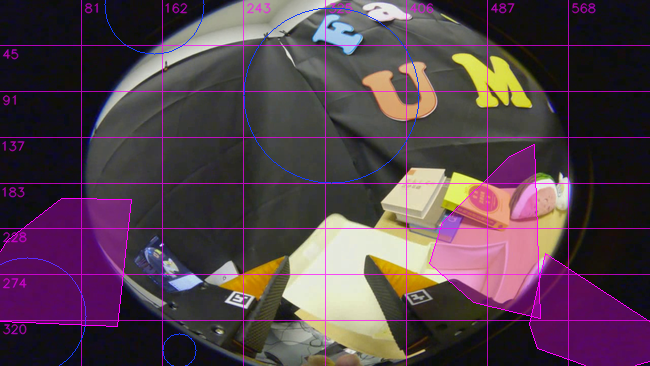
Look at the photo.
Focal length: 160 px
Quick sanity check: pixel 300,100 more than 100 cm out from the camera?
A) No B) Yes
A
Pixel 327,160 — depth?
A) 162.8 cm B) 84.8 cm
B
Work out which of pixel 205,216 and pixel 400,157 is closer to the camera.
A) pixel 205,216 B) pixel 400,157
A
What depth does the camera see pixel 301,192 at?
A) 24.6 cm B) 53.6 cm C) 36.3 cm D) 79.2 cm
D
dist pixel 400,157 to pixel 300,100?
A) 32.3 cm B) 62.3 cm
B
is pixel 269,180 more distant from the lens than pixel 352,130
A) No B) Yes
A
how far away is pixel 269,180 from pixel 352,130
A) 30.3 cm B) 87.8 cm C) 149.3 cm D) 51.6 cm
D
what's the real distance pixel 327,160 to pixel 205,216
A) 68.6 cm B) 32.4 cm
A
